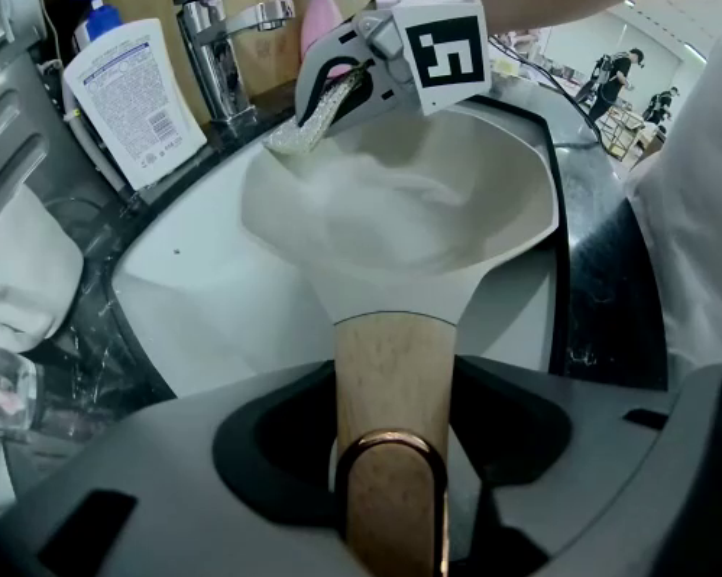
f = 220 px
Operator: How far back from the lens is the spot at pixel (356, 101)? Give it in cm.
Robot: 17.5
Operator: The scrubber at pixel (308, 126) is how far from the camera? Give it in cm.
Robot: 18.4
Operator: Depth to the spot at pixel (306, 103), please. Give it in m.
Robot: 0.171
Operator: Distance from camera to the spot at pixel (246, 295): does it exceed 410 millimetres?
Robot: No.
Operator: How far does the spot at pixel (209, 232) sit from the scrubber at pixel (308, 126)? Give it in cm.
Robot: 15.1
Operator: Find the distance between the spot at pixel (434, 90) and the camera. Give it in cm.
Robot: 12.5
